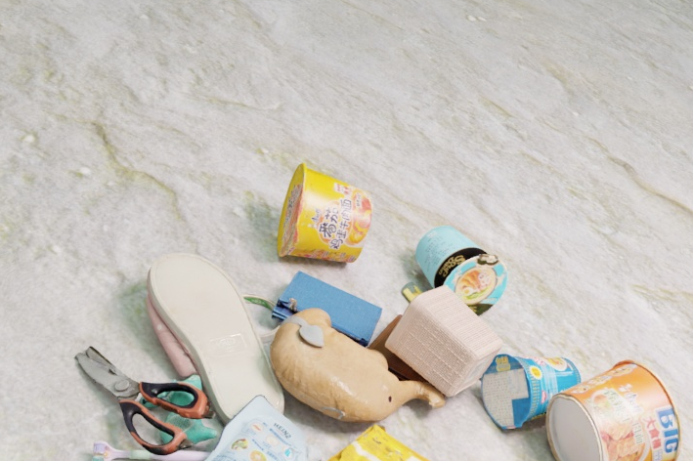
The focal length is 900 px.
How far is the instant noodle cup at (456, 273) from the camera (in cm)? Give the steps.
Opposite edges: (419, 240), (501, 295)
True size parallel to the image plane: about 14.7 cm
Size in the image = sqrt((501 - 419)^2 + (295 - 240)^2) = 99 px
Depth = focal length * true size / size in the image = 900 * 14.7 / 99 = 133.6 cm
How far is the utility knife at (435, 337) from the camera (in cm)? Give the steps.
Opposite edges: (406, 307), (482, 374)
True size parallel to the image plane: about 14.5 cm
Size in the image = sqrt((482 - 406)^2 + (374 - 307)^2) = 101 px
Depth = focal length * true size / size in the image = 900 * 14.5 / 101 = 129.2 cm
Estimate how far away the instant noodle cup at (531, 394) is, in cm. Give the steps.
Opposite edges: (480, 381), (580, 381)
True size parallel to the image plane: about 13.2 cm
Size in the image = 580 - 480 = 100 px
Depth = focal length * true size / size in the image = 900 * 13.2 / 100 = 118.8 cm
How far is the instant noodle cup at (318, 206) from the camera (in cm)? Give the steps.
Opposite edges: (303, 163), (303, 257)
True size parallel to the image plane: about 13.7 cm
Size in the image = 257 - 163 = 94 px
Depth = focal length * true size / size in the image = 900 * 13.7 / 94 = 131.2 cm
